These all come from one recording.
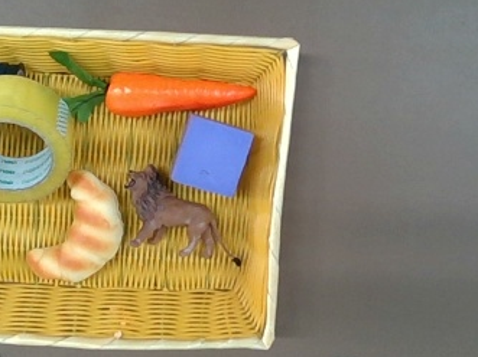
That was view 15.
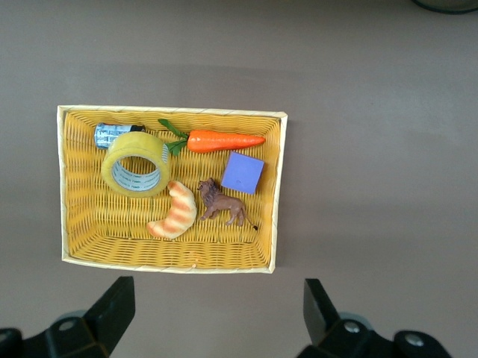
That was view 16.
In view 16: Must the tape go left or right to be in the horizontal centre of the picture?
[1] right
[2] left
[1]
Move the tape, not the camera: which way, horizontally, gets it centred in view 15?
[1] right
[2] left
[1]
